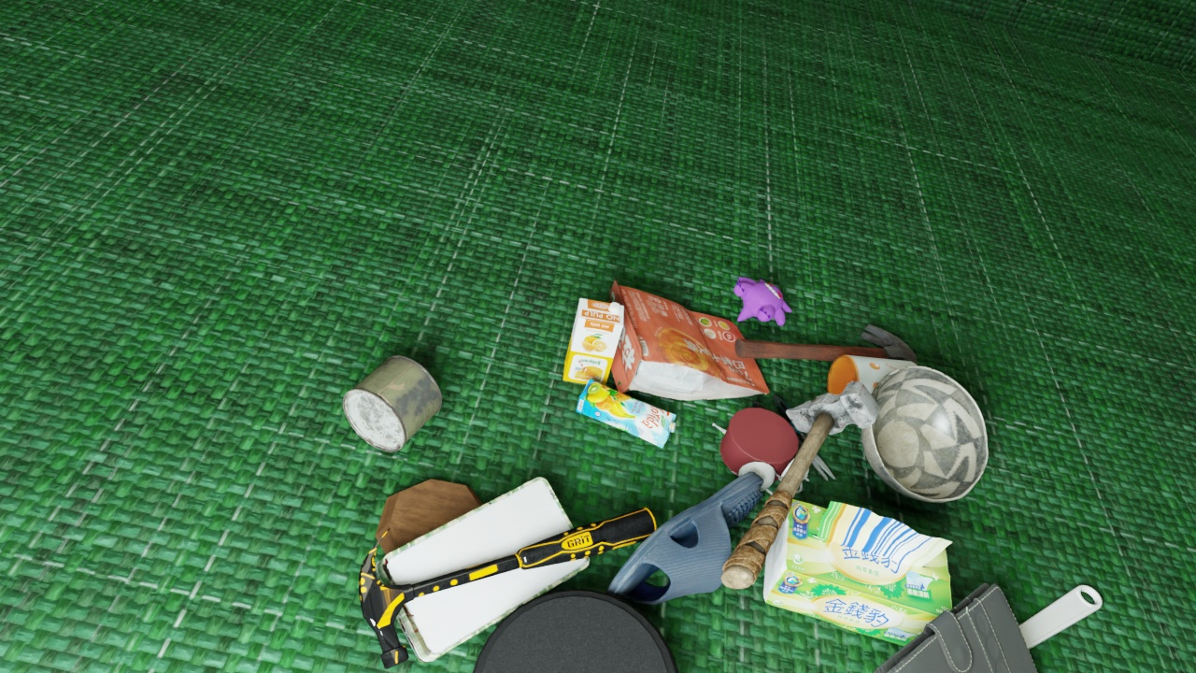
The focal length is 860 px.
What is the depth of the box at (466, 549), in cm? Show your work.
Opposite edges: (398, 615), (571, 527)
Real span parallel to the image plane ≈ 20.2 cm
Apparent span = √((571 - 398)² + (615 - 527)²) = 194 px
Distance from the camera = focal length · real span / apparent span = 860 · 20.2 / 194 = 89.5 cm
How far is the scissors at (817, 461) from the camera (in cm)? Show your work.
Opposite edges: (758, 401), (834, 480)
Real span parallel to the image plane ≈ 14.8 cm
Apparent span = √((834 - 758)² + (480 - 401)²) = 110 px
Distance from the camera = focal length · real span / apparent span = 860 · 14.8 / 110 = 115.7 cm
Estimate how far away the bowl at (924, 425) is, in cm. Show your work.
Opposite edges: (924, 366), (924, 501)
Real span parallel to the image plane ≈ 18.0 cm
Apparent span = 501 - 366 = 135 px
Distance from the camera = focal length · real span / apparent span = 860 · 18.0 / 135 = 114.7 cm
